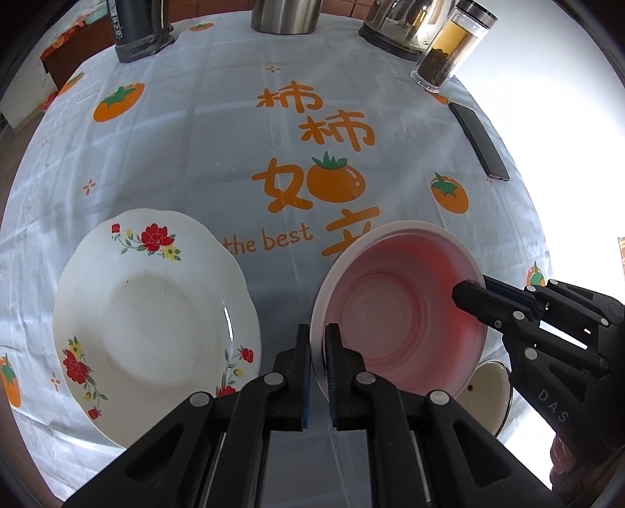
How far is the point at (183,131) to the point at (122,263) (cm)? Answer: Approximately 15.5 cm
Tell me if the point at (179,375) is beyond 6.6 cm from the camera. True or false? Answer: True
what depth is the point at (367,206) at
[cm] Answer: Approximately 21.8 cm
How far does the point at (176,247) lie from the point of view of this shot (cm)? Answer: Approximately 14.5 cm
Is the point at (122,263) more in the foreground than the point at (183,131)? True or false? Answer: True
